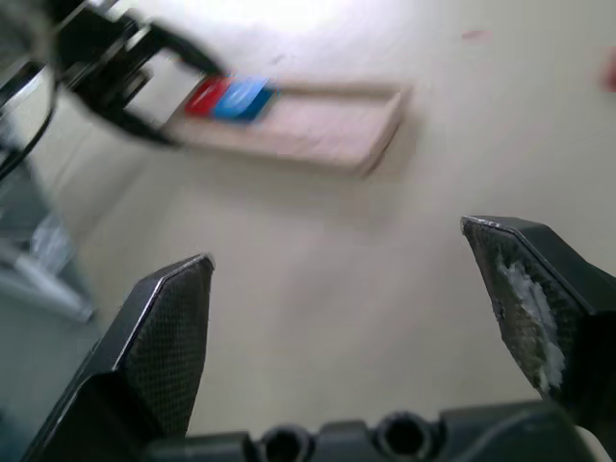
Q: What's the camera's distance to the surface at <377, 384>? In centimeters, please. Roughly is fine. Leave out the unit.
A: 13
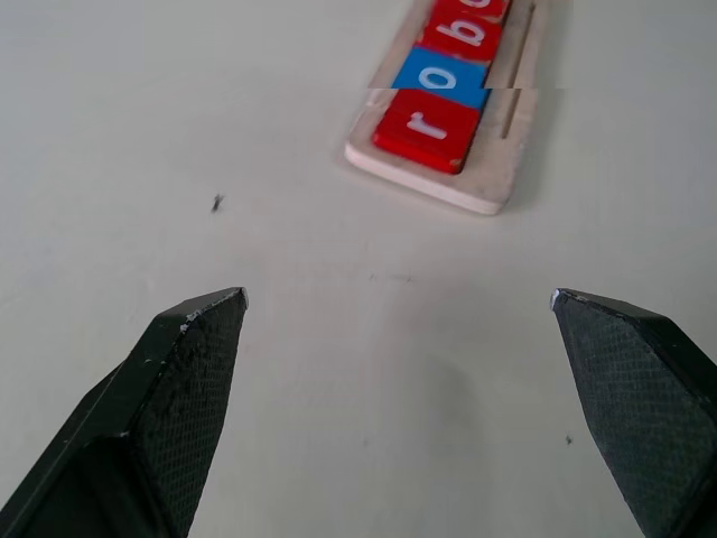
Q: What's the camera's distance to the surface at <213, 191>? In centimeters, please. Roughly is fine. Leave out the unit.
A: 15
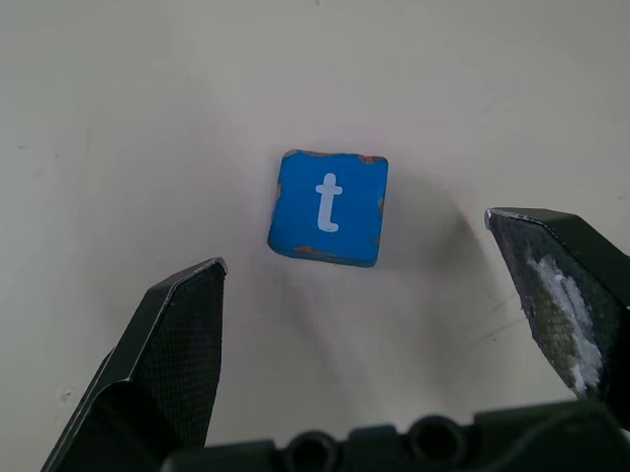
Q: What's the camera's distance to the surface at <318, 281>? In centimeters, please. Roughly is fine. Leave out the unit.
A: 12
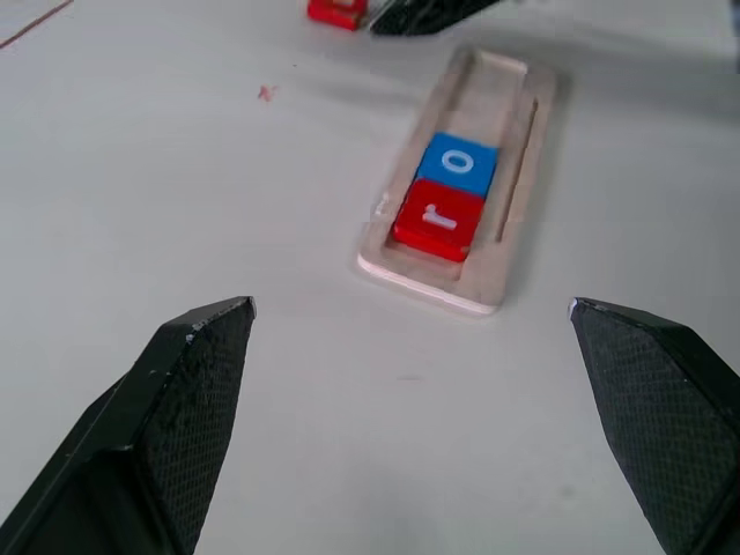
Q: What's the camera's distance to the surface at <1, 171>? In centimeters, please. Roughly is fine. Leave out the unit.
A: 18
